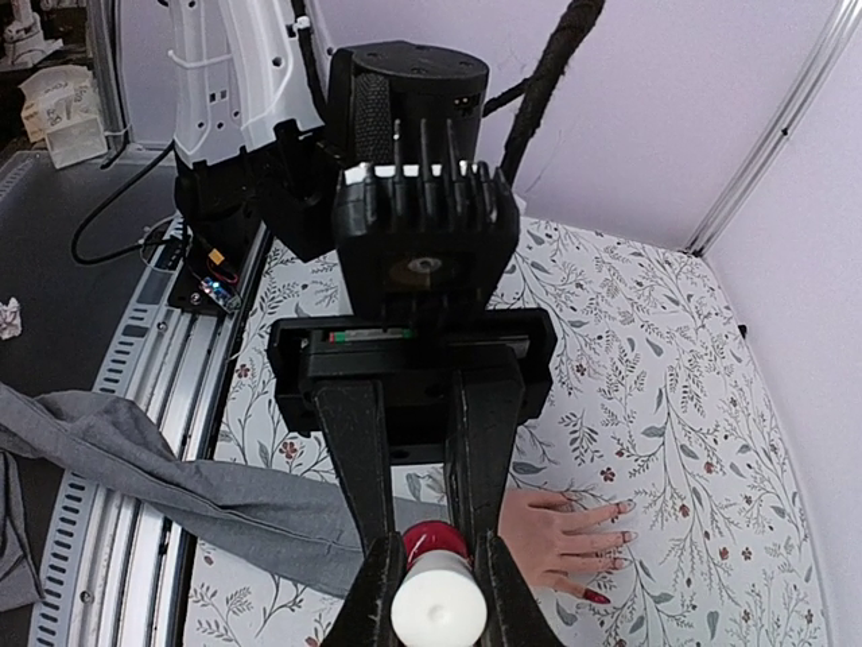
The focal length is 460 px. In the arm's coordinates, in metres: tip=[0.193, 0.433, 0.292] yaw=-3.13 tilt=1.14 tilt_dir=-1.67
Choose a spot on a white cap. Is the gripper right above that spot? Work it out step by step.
White cap: pixel (438, 605)
Where the gripper would land: (358, 612)
Offset right in the picture ≈ -0.007 m (as if seen from straight overhead; perspective puts the point's pixel right of the landing spot)
Offset up in the picture ≈ -0.013 m
Picture right, in the arm's axes = (cos(yaw), sin(yaw)) = (cos(-3.13), sin(-3.13)) = (-1.000, -0.012)
Picture up, in the arm's axes = (-sin(yaw), cos(yaw)) = (0.012, -1.000)
Move = offset right * picture right + offset up * picture up = -0.007 * (-1.000, -0.012) + (-0.013) * (0.012, -1.000) = (0.007, 0.013) m
Goal = tip + move = (0.193, 0.433) + (0.007, 0.013) = (0.200, 0.446) m
Distance to move = sqrt(0.007^2 + 0.013^2) = 0.015 m
Lined up (within 0.02 m)? 0.015 < 0.02, so yes
